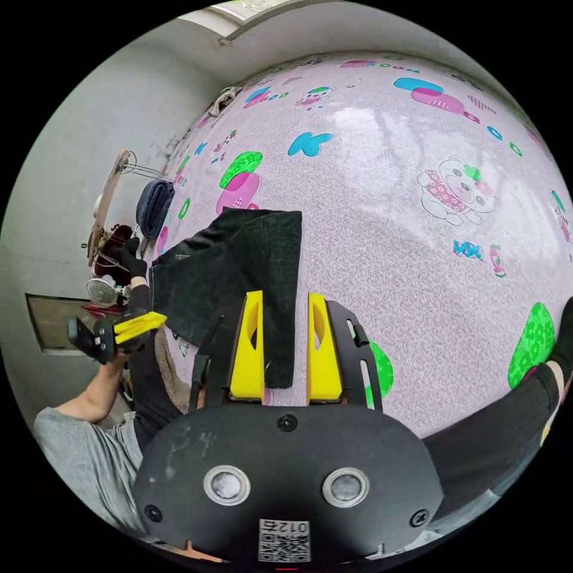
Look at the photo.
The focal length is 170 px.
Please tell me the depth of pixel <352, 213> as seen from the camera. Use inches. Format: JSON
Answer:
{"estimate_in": 7.7}
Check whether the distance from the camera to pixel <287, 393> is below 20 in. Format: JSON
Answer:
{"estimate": true}
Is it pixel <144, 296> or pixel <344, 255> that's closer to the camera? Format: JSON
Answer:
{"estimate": "pixel <344, 255>"}
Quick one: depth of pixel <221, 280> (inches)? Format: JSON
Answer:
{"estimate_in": 11.2}
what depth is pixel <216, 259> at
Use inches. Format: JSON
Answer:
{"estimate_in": 11.8}
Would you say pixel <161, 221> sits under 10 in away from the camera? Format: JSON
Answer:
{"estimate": false}
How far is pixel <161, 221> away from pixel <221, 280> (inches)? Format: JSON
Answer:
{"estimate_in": 24.2}
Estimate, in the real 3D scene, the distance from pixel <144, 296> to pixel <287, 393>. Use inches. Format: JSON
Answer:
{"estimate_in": 26.3}
